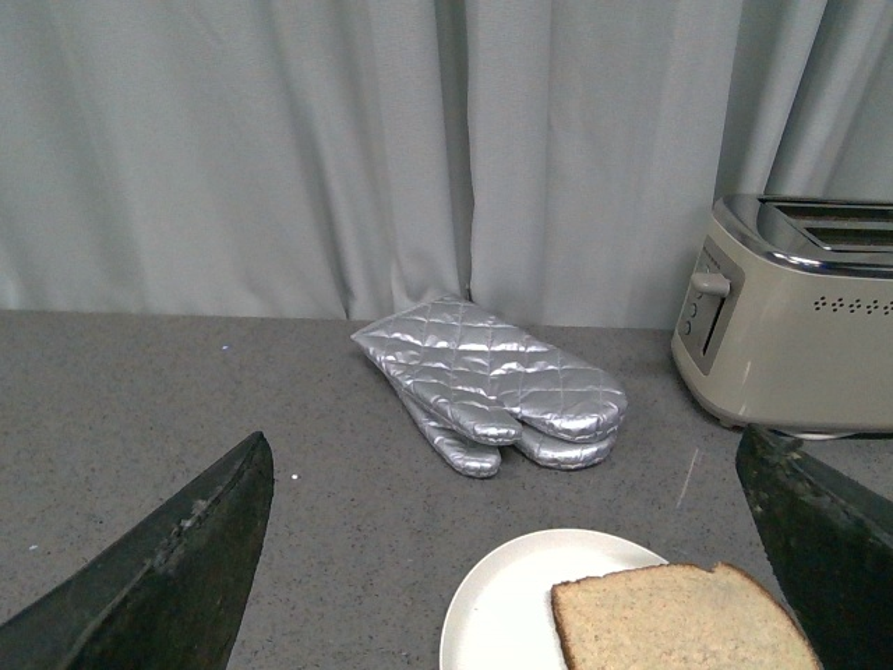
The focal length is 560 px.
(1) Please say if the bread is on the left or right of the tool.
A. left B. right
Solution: B. right
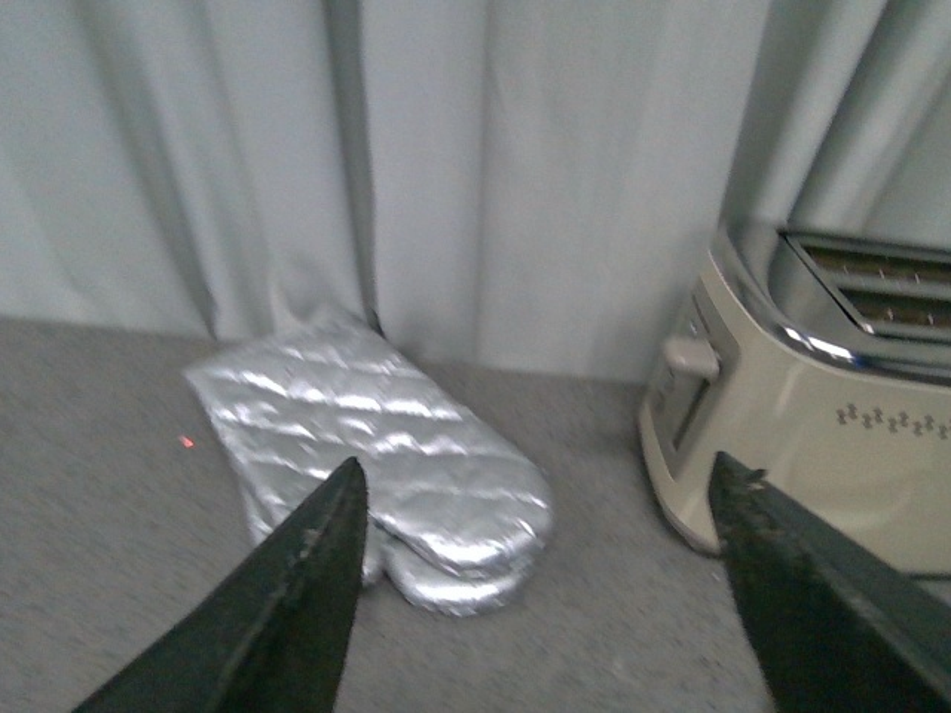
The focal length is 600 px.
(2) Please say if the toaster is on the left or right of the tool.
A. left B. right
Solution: B. right
